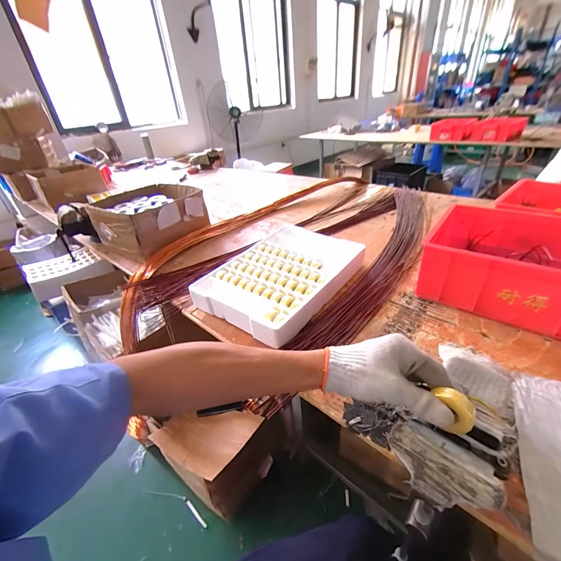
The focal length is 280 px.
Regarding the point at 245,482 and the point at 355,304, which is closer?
the point at 355,304

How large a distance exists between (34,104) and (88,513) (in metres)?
2.589

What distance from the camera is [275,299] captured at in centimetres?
65.2

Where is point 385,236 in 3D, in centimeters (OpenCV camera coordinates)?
(36.5, -15.3, 99.0)

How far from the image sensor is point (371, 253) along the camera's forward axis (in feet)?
3.015

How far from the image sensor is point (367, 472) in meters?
0.973

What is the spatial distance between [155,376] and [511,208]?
924mm

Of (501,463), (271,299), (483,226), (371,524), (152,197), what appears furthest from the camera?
(152,197)

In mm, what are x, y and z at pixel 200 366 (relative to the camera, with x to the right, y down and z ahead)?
(-94, 101, 335)

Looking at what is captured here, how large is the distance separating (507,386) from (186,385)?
0.402 metres

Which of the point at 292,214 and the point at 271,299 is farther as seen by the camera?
the point at 292,214

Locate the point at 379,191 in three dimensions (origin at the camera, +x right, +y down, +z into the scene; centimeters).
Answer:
(47.9, -42.7, 137.1)

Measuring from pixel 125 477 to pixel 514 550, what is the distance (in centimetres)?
126.2

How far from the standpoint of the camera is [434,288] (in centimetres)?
66.3

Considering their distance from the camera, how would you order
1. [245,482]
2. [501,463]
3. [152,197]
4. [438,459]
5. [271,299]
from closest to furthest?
[438,459], [501,463], [271,299], [245,482], [152,197]

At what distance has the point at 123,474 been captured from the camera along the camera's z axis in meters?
1.117

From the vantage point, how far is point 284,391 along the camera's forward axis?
1.145ft

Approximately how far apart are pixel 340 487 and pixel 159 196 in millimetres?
1327

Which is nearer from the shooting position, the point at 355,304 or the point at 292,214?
the point at 355,304

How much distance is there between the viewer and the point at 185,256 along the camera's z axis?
102.3 cm

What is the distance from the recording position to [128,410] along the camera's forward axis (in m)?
0.309

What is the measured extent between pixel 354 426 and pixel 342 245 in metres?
0.493

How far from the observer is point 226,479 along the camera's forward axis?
0.865 m
